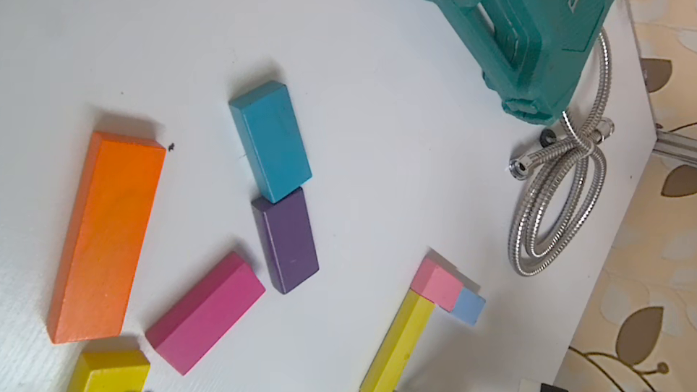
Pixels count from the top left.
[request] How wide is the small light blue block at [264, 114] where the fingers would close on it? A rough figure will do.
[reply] 3 cm.
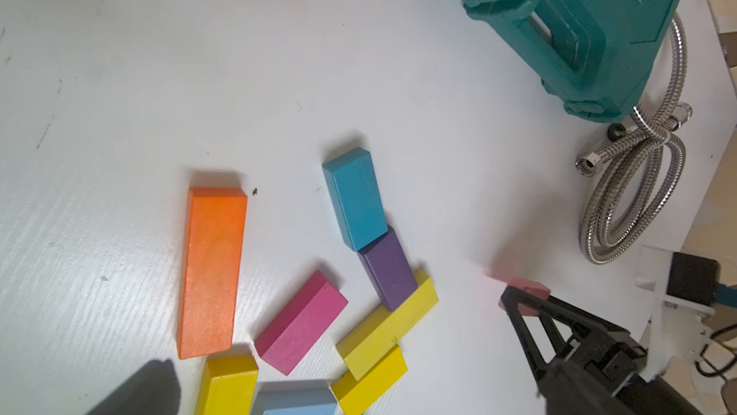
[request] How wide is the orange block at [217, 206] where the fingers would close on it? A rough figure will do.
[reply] 3 cm.
